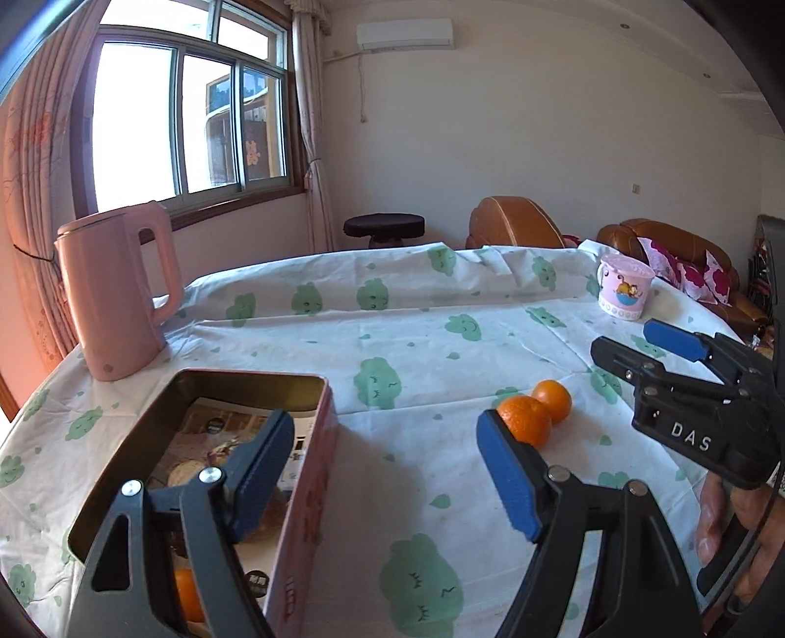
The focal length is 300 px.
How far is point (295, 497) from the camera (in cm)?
12.9
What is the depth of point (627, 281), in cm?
33.9
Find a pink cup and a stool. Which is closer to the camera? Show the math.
Pink cup: at (625, 278), depth ≈ 33.9 cm
Stool: at (388, 229), depth ≈ 194.7 cm
Compare the depths: 33.9 < 194.7
Closer: pink cup
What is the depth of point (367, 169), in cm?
223.0
